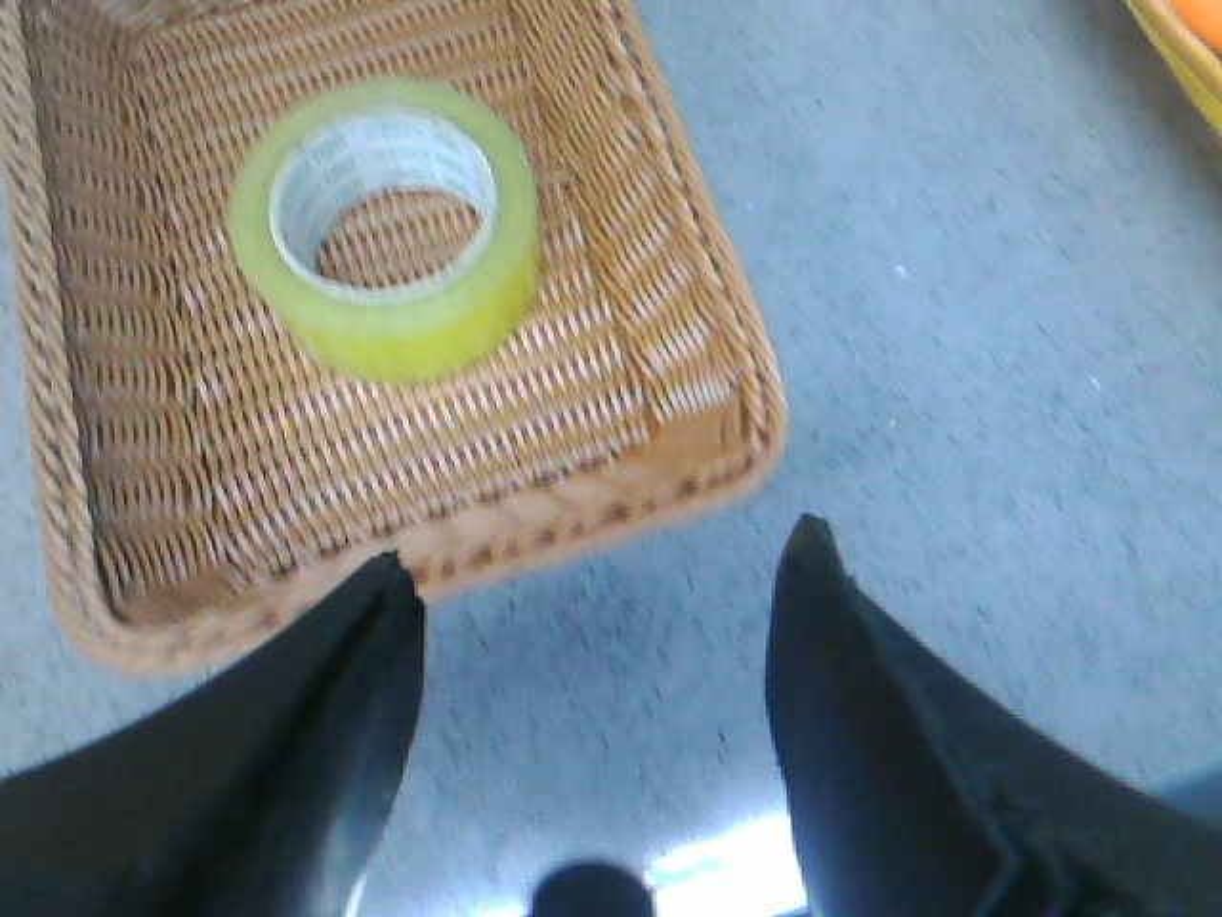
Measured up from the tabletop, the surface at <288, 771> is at 0.28 meters.
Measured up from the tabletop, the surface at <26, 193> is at 0.06 meters.
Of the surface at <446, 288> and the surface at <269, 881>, the surface at <269, 881> is higher.
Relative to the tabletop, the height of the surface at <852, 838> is 0.26 meters.
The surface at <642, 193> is 0.05 meters above the tabletop.
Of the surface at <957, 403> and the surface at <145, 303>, the surface at <957, 403> is lower.
